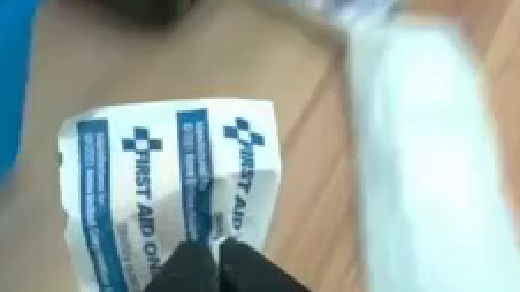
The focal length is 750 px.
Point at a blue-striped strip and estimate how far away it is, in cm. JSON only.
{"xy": [95, 214], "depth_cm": 10.8}
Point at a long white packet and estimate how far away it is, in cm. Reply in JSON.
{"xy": [169, 164], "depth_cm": 10.6}
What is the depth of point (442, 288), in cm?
16.0
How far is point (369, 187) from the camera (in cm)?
17.6
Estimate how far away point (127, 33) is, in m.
0.21
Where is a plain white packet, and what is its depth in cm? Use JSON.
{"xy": [449, 270], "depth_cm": 16.3}
